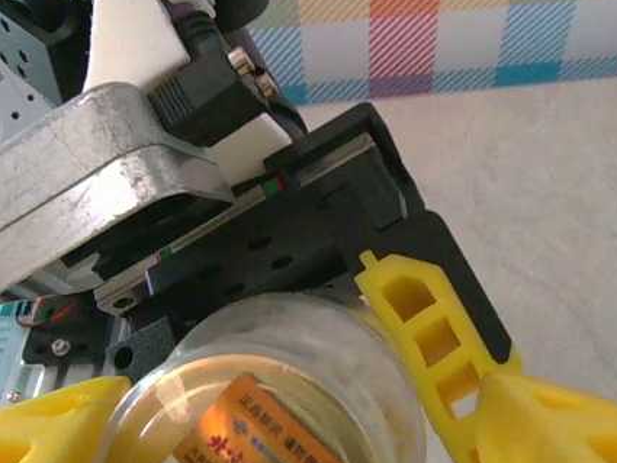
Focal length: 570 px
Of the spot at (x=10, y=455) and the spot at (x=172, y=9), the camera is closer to the spot at (x=10, y=455).
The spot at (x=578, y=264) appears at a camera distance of 51 centimeters.
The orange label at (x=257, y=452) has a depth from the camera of 7 centimeters.
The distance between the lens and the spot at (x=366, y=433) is 7 centimeters.
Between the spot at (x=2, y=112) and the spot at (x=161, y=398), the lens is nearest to the spot at (x=161, y=398).
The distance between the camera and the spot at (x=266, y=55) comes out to 73 centimeters.
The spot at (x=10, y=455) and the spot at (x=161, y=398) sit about 2 centimeters from each other.
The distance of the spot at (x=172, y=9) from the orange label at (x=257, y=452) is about 8 centimeters.
